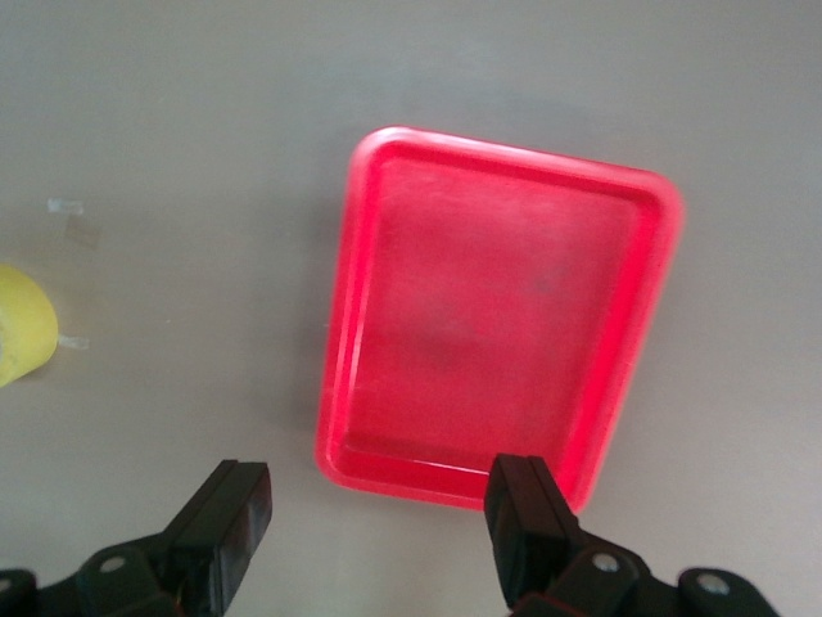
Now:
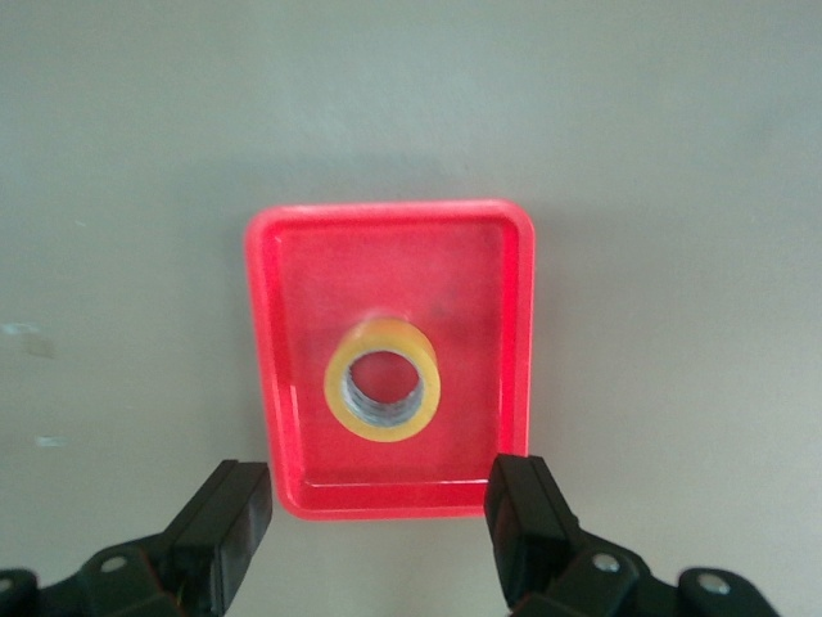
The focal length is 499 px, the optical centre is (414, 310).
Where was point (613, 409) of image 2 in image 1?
[698, 432]
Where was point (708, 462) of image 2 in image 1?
[782, 509]
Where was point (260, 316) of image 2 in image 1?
[347, 249]
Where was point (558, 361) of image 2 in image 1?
[655, 369]
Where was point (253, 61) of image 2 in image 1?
out of view
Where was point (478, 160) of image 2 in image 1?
[633, 124]
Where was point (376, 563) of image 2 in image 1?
[399, 545]
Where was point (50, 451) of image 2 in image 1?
[69, 353]
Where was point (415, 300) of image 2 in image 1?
[520, 268]
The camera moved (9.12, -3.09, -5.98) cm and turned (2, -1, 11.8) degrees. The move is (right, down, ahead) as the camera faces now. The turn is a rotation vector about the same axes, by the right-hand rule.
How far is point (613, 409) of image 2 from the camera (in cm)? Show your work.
In image 1: (698, 432)
Lens distortion: small
With the camera's turn undone = (698, 432) rotated by (-2, 1, -11.8) degrees = (733, 389)
Parallax in x = 733 - 613 = 120 px
Pixels from centre = 733 - 414 = 319 px
Depth = (focal length × move right - pixels from centre × move ahead) / parallax = (499 × 9.12 - 319 × (-5.98)) / 120 = (4550.88 - (-1907.62)) / 120 = 6458.5 / 120 = 53.8 cm
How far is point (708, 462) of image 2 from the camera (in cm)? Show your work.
In image 1: (782, 509)
Lens distortion: small
With the camera's turn undone = (782, 509) rotated by (-2, 1, -11.8) degrees = (836, 449)
Parallax in x = 836 - 708 = 128 px
Pixels from centre = 836 - 414 = 422 px
Depth = (focal length × move right - pixels from centre × move ahead) / parallax = (499 × 9.12 - 422 × (-5.98)) / 128 = (4550.88 - (-2523.56)) / 128 = 7074.44 / 128 = 55.3 cm
